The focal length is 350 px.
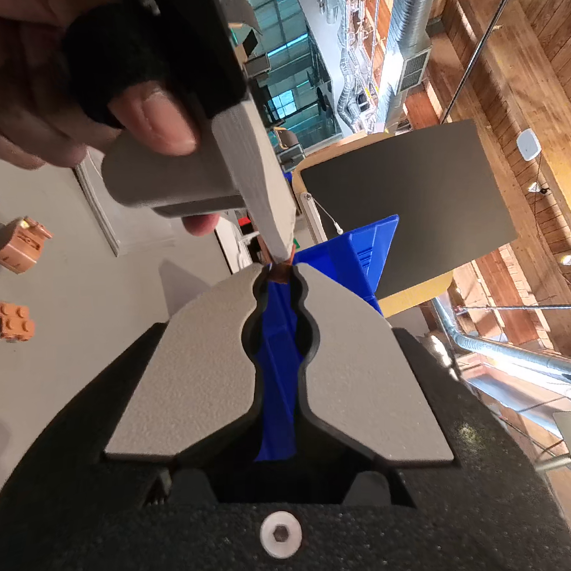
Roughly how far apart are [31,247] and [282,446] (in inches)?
8.96

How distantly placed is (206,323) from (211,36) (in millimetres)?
81

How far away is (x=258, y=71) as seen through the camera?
417.5cm

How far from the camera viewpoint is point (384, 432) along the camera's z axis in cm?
6.8

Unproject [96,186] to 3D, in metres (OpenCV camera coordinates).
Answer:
(-0.153, -0.080, 0.282)

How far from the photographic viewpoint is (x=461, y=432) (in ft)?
0.227

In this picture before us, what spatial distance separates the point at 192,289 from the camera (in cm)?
39.6

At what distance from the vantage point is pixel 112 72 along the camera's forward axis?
0.099 metres

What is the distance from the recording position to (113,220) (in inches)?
11.44

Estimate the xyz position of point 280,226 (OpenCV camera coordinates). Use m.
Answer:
(-0.002, -0.021, 0.128)

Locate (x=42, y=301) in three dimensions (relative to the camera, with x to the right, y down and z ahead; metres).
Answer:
(-0.135, 0.009, 0.192)

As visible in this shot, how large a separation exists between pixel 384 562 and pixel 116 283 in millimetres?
262

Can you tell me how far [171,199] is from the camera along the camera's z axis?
0.123 m

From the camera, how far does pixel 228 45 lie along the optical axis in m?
0.101

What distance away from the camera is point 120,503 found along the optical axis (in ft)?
0.182
